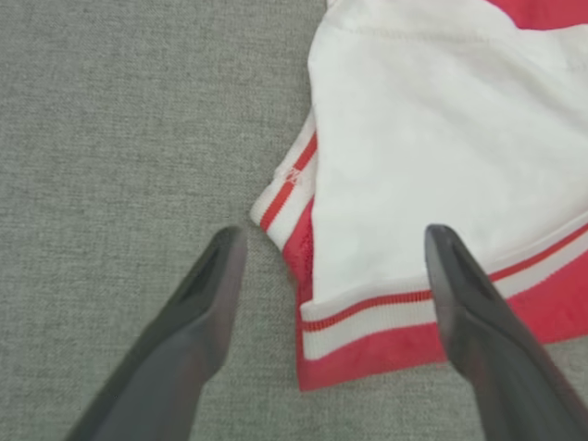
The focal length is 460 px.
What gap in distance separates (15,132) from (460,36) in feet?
0.538

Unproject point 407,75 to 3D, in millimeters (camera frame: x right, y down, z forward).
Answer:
(42, -54, 164)

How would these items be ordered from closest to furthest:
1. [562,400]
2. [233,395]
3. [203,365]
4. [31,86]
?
1. [562,400]
2. [203,365]
3. [233,395]
4. [31,86]

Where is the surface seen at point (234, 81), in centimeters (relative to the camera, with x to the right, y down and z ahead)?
(-2.2, -5.2, 16.8)

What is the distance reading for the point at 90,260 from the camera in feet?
0.485

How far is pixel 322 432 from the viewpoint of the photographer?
5.54 inches

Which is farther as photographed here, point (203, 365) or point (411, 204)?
point (411, 204)

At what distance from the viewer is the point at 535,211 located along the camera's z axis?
15.3 cm

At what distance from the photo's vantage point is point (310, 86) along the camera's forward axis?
0.531ft

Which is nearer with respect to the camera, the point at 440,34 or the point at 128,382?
the point at 128,382

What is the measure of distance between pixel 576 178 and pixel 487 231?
0.133 feet

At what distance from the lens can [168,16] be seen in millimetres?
175

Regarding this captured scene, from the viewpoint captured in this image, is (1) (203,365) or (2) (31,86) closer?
(1) (203,365)

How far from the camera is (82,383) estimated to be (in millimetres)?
139

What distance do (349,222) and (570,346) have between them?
8.8cm

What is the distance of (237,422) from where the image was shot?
0.457 ft

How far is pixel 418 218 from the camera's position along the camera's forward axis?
0.494ft

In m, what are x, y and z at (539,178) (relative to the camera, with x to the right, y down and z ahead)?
(0.087, -0.015, 0.156)

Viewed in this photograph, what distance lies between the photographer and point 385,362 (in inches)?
5.53

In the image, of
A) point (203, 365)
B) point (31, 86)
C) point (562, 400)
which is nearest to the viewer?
point (562, 400)

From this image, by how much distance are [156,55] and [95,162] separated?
0.155 feet

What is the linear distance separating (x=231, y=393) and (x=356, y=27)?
0.453 ft

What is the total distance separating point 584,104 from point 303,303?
0.423 ft
